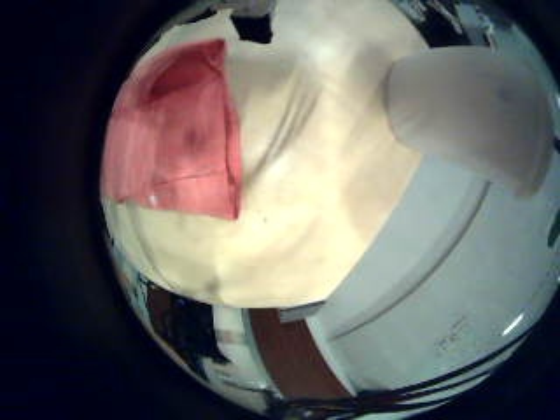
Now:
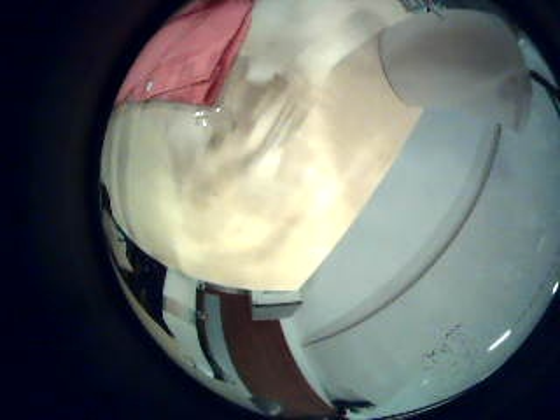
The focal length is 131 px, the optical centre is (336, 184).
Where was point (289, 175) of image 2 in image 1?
[313, 237]
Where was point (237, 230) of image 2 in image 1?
[277, 275]
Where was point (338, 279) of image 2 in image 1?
[356, 279]
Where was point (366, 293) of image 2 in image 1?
[382, 290]
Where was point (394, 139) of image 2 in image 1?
[397, 182]
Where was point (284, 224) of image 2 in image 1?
[312, 264]
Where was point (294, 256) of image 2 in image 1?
[321, 279]
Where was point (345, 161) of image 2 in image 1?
[356, 215]
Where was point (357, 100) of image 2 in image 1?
[363, 167]
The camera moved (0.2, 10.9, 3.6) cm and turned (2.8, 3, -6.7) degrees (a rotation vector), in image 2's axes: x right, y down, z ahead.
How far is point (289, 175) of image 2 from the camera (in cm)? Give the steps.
In image 1: (313, 237)
Lens distortion: small
With the camera's turn undone = (313, 237) rotated by (-2.8, -3, 6.7) degrees = (299, 242)
Parallax in y = 242 - 175 = 67 px
Pixels from centre = 242 - 184 = 58 px
Depth = (focal length × move down - pixels from centre × move ahead) / parallax = (131 × 10.9 - 58 × 3.6) / 67 = (1427.9 - 208.8) / 67 = 1219.1 / 67 = 18.2 cm
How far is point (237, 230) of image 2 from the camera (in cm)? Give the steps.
In image 1: (277, 275)
Lens distortion: too large to triangulate
Depth ≈ 17.0 cm
